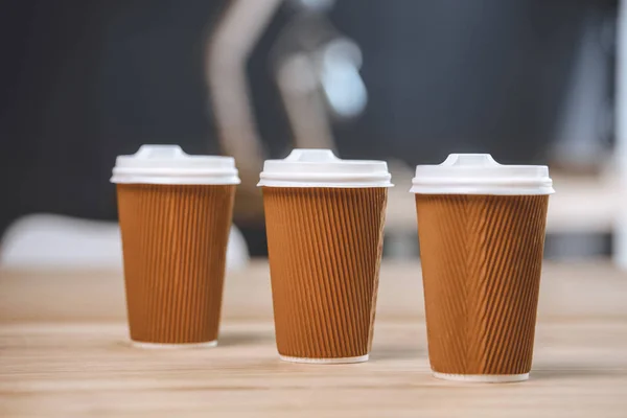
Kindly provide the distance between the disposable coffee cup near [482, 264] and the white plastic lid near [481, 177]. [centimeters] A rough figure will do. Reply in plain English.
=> In the real scene, the disposable coffee cup near [482, 264] and the white plastic lid near [481, 177] are separated by 5 cm, point to point.
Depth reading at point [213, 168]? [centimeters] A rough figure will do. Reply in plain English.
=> Point [213, 168] is at a depth of 115 cm.
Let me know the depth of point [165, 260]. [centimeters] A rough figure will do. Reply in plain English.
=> The distance between the camera and point [165, 260] comes out to 116 cm.
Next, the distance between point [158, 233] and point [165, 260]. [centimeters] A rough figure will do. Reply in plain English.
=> Measured in 3D, the distance from point [158, 233] to point [165, 260] is 2 cm.
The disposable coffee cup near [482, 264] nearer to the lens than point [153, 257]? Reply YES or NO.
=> YES.
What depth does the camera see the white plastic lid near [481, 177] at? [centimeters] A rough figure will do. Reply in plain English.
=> The camera sees the white plastic lid near [481, 177] at a depth of 97 cm.
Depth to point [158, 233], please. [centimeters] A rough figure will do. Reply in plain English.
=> The distance between the lens and point [158, 233] is 115 cm.
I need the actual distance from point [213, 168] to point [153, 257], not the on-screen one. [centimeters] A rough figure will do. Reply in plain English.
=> The vector from point [213, 168] to point [153, 257] has a length of 8 cm.
